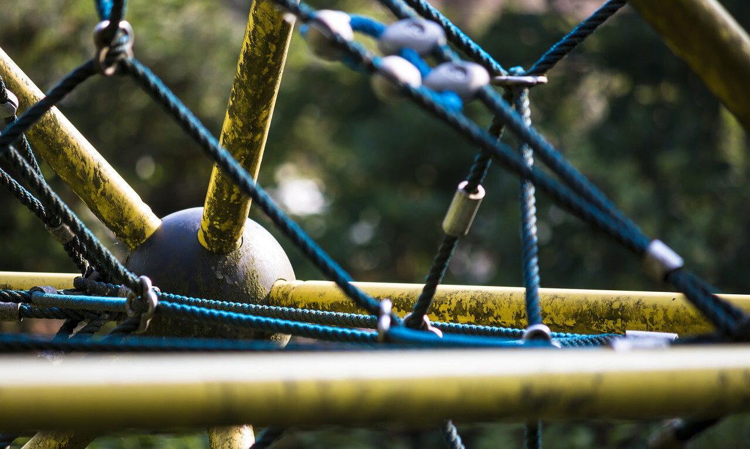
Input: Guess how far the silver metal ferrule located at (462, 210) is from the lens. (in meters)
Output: about 1.02m
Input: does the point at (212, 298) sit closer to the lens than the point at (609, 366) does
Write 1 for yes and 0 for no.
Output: 0
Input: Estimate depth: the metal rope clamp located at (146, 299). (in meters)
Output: about 1.17m
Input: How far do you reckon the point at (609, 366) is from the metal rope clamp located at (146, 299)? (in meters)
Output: about 0.60m
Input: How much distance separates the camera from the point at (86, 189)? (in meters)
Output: about 1.31m
